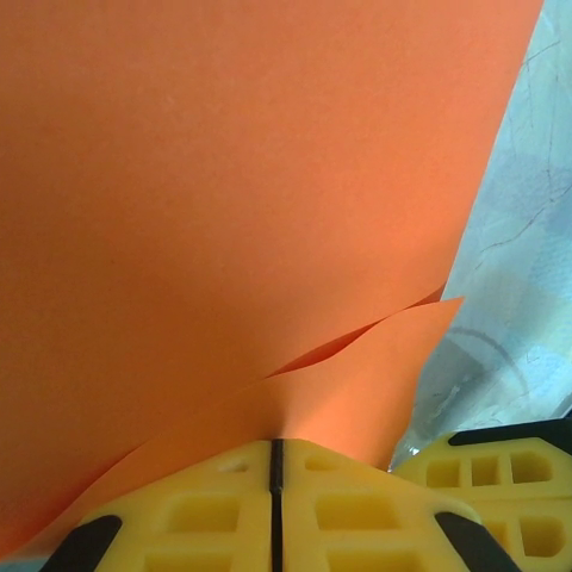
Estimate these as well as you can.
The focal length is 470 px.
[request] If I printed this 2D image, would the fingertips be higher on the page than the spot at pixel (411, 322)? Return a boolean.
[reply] False
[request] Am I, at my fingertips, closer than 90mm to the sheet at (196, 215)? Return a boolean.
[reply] True
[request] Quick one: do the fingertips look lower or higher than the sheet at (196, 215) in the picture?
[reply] Lower
